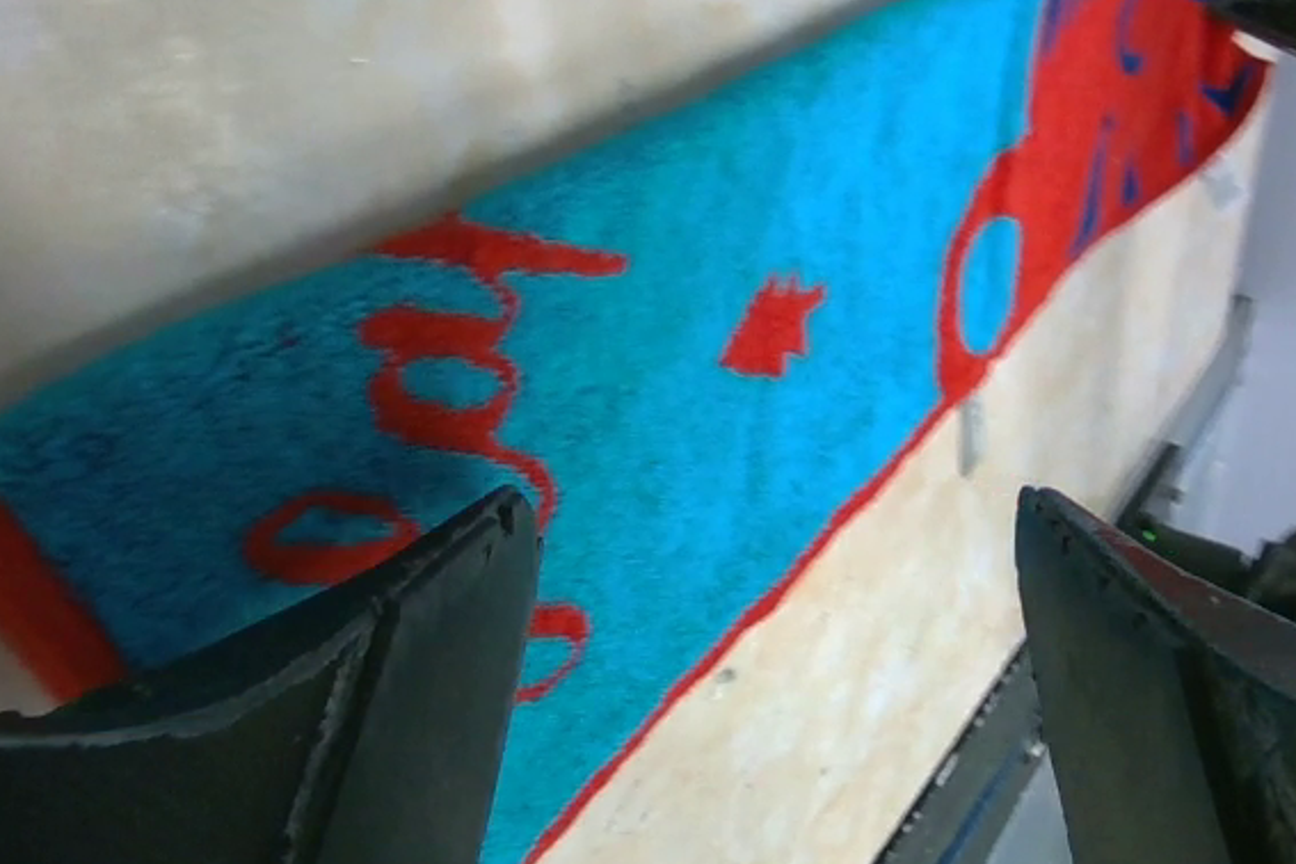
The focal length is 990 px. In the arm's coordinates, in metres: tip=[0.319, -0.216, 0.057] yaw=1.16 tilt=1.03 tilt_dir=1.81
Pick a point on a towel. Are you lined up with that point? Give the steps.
Towel: pixel (675, 339)
Spot straight below the gripper: (587, 451)
Gap right in the image ~ 0.023 m
Gap up in the image ~ 0.015 m
Image right, in the arm's axes = (cos(yaw), sin(yaw)) = (cos(1.16), sin(1.16)) = (0.399, 0.917)
Image up, in the arm's axes = (-sin(yaw), cos(yaw)) = (-0.917, 0.399)
Move = gap right * image right + gap up * image up = 0.023 * (0.399, 0.917) + 0.015 * (-0.917, 0.399) = (-0.005, 0.027) m
Target = tip + move = (0.319, -0.216) + (-0.005, 0.027) = (0.314, -0.189) m
Length of the move = sqrt((-0.005)**2 + 0.027**2) = 0.027 m
Lined up (within 0.02 m)? 0.027 >= 0.02, so no
